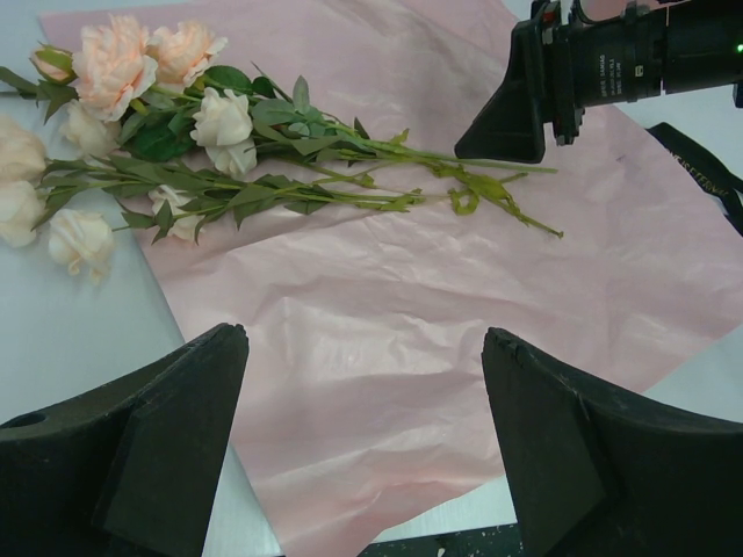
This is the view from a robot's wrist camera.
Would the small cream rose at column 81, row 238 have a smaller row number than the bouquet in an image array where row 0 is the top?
no
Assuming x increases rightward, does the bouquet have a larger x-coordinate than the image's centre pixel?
no
